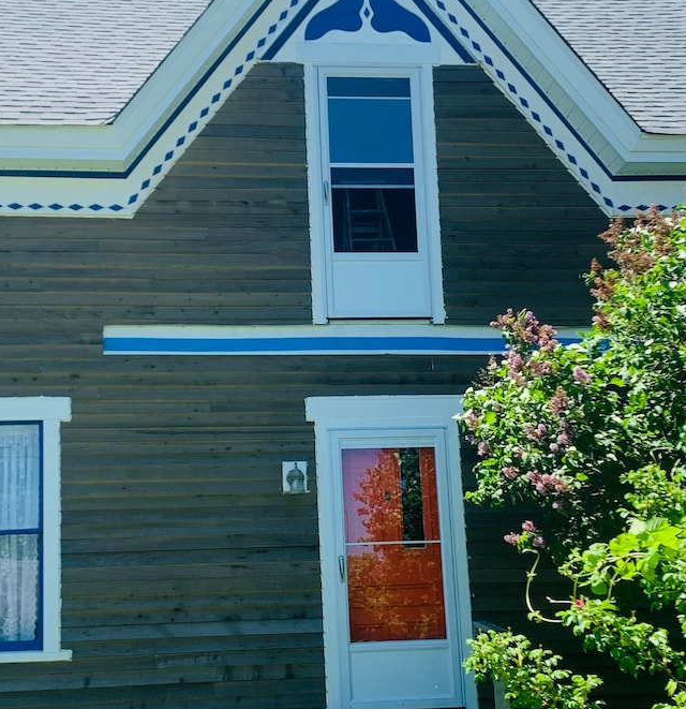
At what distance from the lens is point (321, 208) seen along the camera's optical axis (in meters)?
10.3

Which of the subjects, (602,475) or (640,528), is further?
(602,475)

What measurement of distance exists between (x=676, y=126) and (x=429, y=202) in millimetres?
2647

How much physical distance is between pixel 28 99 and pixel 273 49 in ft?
7.51

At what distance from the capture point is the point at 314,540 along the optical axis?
9534 millimetres

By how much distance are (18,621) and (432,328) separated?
14.5 feet

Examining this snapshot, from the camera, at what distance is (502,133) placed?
35.4 feet

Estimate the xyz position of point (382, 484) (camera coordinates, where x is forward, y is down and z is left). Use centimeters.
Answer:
(994, 116, -35)

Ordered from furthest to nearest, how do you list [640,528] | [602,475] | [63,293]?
[63,293] → [602,475] → [640,528]

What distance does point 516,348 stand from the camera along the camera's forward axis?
876 cm

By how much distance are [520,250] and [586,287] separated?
2.32 feet

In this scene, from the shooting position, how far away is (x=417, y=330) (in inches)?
399

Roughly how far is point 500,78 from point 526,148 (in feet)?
2.36

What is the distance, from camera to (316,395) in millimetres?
9845

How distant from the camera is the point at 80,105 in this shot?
10.3m

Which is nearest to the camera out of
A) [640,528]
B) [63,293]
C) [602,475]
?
[640,528]

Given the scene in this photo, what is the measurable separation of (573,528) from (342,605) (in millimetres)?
2281

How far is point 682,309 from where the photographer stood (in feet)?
25.2

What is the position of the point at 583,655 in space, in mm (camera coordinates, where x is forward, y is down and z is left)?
(9898, 2719, -2178)

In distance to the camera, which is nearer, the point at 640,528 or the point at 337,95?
the point at 640,528

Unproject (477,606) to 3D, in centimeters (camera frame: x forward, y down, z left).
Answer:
(966, 221, -119)

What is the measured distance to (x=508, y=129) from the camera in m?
10.8

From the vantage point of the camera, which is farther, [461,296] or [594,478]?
[461,296]
